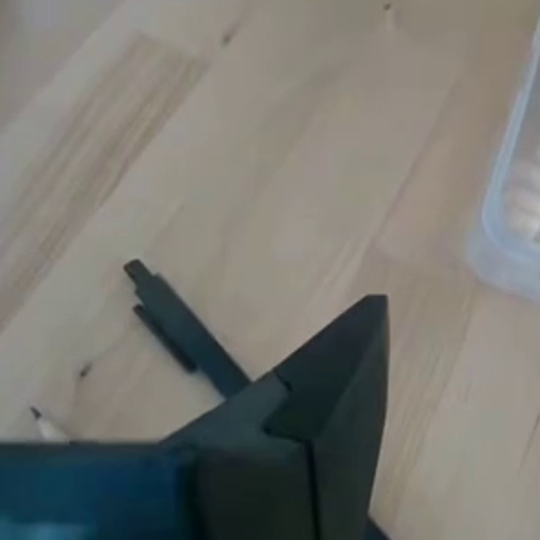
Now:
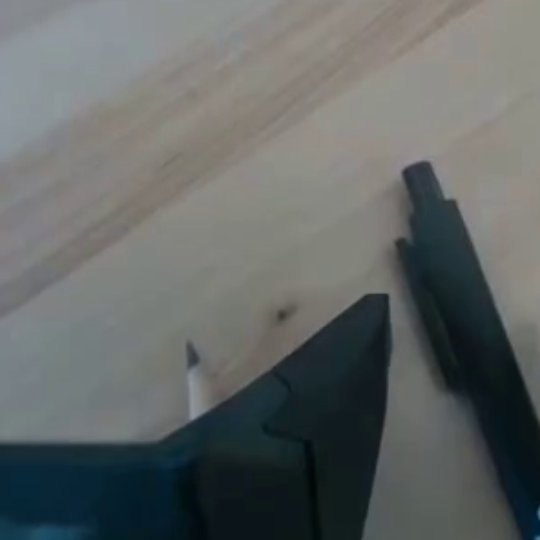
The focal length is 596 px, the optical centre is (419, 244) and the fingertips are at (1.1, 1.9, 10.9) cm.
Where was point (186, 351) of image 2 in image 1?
[32, 411]
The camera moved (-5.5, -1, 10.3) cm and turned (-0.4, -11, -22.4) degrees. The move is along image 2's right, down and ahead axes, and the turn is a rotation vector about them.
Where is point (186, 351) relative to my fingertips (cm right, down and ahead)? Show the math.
Same point in image 1: (32, 411)
Lens distortion: small
Without the rotation = (32, 411) rotated by (0.4, 11, 22.4) degrees = (148, 267)
Disparity in y = 267 - 351 = -84 px
Pixels from centre = 267 - 244 = 23 px
Depth = (focal length × move down - pixels from centre × move ahead) / disparity = (596 × (-1) - 23 × 10.3) / (-84) = (-596 - 236.9) / (-84) = -832.9 / (-84) = 9.9 cm
Right of the camera = (x - centre x) × depth / focal length = (186 - 419) × 9.9 / 596 = -3.9 cm
Down from the camera = (y - centre y) × depth / focal length = (351 - 244) × 9.9 / 596 = 1.8 cm
From the fingertips = (right, down, depth) - fingertips = (-3.9, 1.8, 9.9) - (1.1, 1.9, 10.9) = (-5.0, -0.1, -1.0) cm
Would closing now pinch that exact spot? maybe
